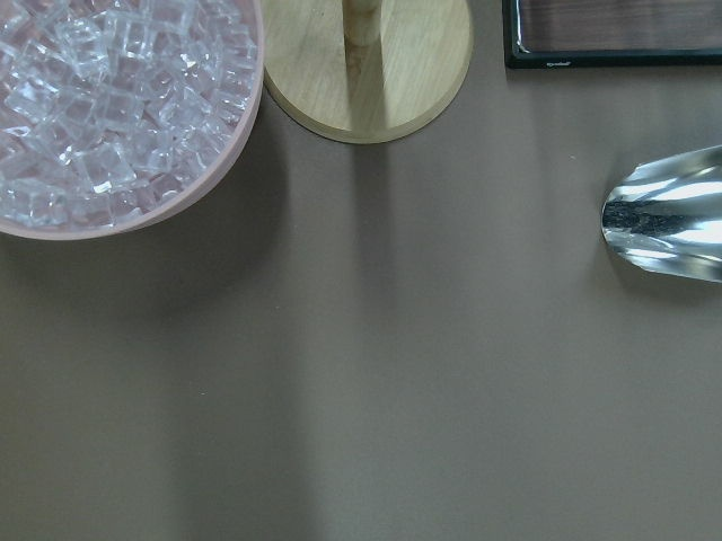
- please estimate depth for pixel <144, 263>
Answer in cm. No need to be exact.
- around 36 cm
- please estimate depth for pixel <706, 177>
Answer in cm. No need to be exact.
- around 34 cm
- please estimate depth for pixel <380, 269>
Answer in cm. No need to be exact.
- around 36 cm
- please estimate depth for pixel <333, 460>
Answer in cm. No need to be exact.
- around 35 cm
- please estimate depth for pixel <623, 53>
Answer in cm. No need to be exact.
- around 36 cm
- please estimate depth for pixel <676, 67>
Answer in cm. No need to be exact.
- around 37 cm
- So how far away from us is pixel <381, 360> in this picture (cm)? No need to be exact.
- around 36 cm
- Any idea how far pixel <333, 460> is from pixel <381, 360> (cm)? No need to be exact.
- around 7 cm
